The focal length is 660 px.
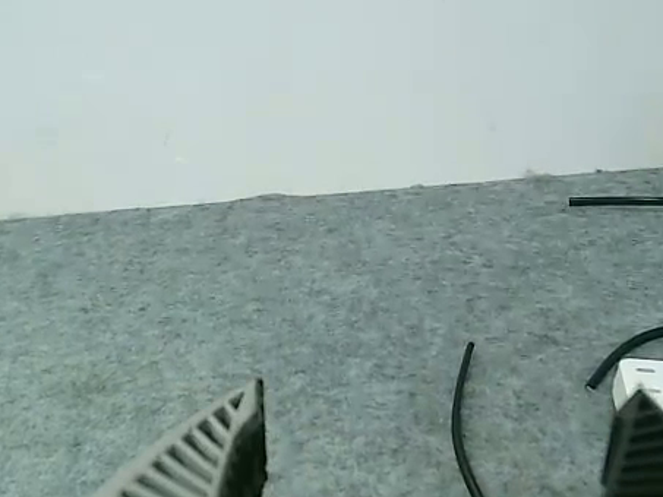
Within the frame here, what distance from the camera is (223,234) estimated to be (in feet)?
1.455

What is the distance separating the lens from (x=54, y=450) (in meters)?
0.295

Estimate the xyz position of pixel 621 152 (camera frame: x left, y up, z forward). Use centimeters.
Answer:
(-19.8, 6.5, 45.6)

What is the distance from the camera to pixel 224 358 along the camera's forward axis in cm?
33.6

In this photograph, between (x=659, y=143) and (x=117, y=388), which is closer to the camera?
(x=117, y=388)

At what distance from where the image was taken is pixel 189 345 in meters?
0.349

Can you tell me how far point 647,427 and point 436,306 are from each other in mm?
248

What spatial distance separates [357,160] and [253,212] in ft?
0.268

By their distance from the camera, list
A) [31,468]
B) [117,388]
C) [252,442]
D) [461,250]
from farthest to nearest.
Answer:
[461,250] > [117,388] > [31,468] > [252,442]

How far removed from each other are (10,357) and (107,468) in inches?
4.42

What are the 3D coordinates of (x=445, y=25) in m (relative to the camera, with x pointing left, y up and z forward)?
(-0.071, 0.138, 0.418)

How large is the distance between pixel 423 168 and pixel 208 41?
166 millimetres

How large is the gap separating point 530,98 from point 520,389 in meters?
0.222

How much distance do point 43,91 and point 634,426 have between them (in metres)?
0.440

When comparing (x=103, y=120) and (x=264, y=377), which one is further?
(x=103, y=120)

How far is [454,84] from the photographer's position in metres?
0.437

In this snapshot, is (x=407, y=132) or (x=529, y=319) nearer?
(x=529, y=319)

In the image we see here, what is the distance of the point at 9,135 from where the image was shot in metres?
0.467

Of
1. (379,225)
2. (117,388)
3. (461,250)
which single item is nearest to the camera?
(117,388)

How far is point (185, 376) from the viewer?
1.075ft

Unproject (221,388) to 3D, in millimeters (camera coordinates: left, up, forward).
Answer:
(53, -67, 316)

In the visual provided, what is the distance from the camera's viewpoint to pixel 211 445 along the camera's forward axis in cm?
10.1

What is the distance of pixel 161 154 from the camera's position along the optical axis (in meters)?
0.470
